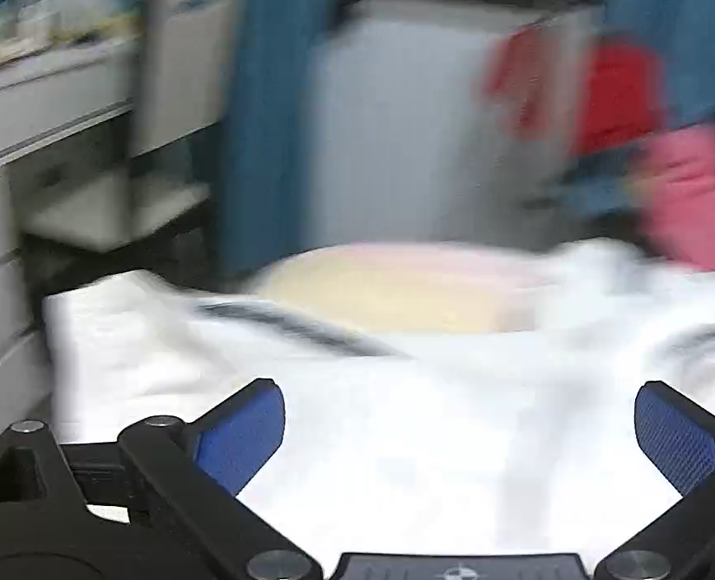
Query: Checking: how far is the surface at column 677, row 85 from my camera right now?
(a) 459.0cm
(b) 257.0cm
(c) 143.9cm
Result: (c) 143.9cm
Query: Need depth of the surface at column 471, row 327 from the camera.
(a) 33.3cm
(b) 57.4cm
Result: (b) 57.4cm
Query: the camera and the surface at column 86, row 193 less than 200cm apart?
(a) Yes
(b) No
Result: (a) Yes
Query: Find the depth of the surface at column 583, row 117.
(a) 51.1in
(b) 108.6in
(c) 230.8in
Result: (a) 51.1in
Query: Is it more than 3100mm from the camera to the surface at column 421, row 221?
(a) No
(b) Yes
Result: (a) No
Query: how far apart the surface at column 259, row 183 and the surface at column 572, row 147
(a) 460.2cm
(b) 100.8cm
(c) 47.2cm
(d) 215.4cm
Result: (b) 100.8cm
